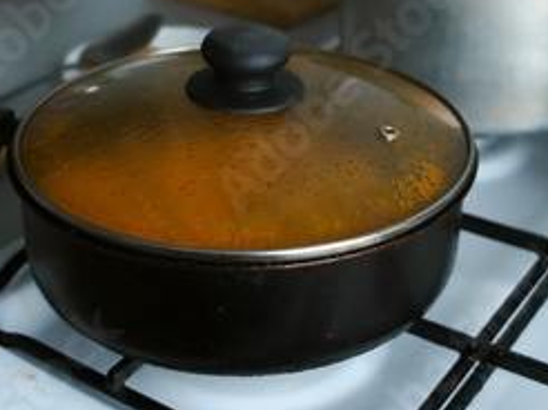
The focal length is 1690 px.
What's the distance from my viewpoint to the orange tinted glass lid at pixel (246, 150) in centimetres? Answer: ~94.2 centimetres
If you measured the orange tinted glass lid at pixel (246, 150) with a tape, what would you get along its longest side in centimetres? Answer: ~25.6 centimetres
